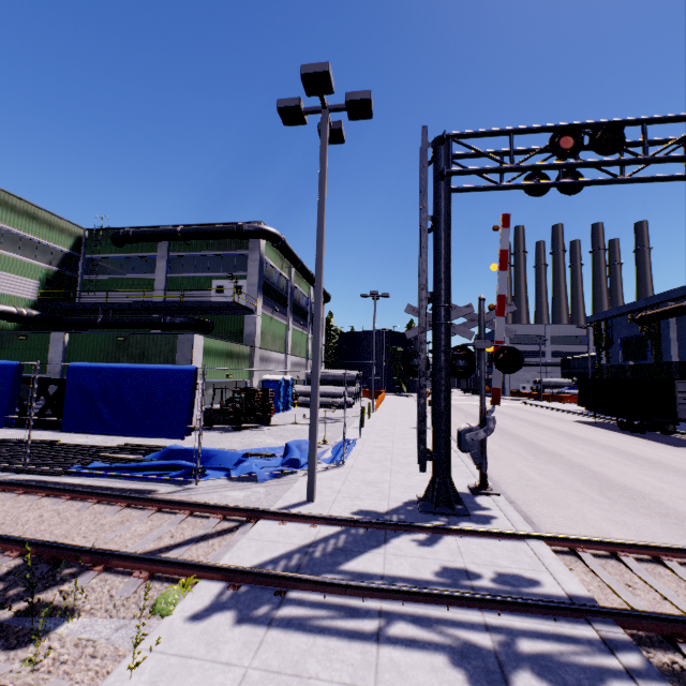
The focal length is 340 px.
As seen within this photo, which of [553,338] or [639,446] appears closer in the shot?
[639,446]

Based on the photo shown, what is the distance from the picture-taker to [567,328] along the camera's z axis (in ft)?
233

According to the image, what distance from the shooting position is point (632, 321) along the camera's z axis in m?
33.7

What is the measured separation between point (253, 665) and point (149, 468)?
25.7 feet

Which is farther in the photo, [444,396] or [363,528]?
[444,396]

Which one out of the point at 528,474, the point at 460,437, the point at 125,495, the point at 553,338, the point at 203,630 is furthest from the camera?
the point at 553,338

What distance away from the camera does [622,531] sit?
293 inches

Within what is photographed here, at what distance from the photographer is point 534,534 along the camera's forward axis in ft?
20.6

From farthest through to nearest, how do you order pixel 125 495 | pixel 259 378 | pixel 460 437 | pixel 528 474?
pixel 259 378, pixel 528 474, pixel 460 437, pixel 125 495

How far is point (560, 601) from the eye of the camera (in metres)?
4.33

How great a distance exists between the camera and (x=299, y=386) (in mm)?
36062

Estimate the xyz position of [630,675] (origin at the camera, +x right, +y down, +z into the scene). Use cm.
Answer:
(287, 332, 342)

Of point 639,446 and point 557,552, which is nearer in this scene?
point 557,552

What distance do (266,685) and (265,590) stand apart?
1460mm

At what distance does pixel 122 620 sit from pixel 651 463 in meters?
18.2

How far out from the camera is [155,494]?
27.4 ft

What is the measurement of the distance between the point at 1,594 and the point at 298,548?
3.95m

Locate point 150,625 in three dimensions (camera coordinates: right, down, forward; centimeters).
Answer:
(-231, 338, 411)

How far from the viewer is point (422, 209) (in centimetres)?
816

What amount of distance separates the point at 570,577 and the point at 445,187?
26.3 feet

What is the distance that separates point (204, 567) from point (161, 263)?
1119 inches

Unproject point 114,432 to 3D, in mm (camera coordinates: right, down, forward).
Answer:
(-6338, 2479, 9500)

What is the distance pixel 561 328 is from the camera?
234 ft
